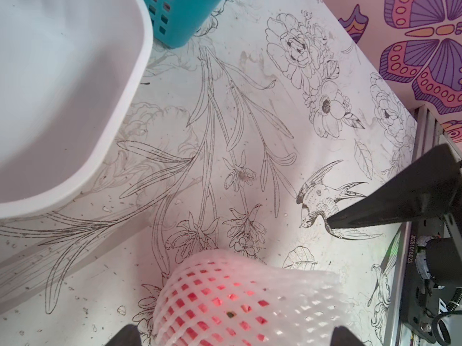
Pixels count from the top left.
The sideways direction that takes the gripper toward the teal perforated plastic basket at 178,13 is left.
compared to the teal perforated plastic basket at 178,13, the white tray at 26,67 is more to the left in this shot.
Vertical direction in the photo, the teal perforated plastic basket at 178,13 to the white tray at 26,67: down.
